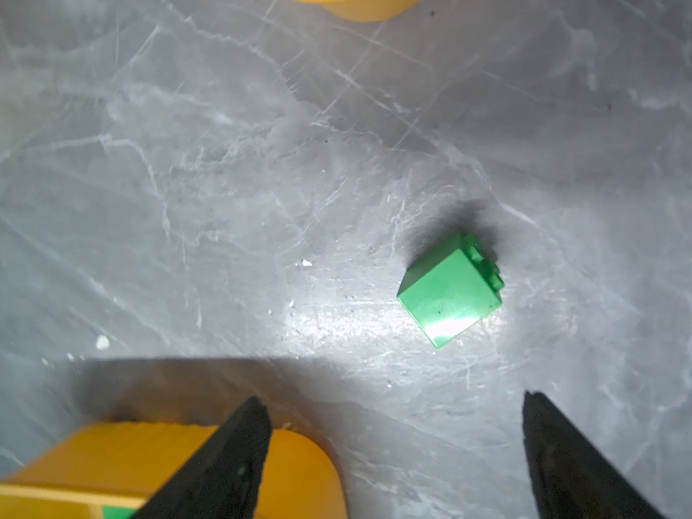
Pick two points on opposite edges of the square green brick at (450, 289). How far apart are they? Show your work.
Physical size: about 4.5 cm
Edge pixels: (412, 317), (490, 260)
Size in the image = sqrt((490 - 412)^2 + (317 - 260)^2) = 97 px
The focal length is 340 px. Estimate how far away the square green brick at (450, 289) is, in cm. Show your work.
Distance = focal length * physical size / size in the image = 340 * 4.5 / 97 = 15.8 cm
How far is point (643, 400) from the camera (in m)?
0.181
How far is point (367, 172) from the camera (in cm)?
18.4
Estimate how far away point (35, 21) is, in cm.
20.4
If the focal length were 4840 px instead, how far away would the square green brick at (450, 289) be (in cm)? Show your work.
Distance = focal length * physical size / size in the image = 4840 * 4.5 / 97 = 224.5 cm
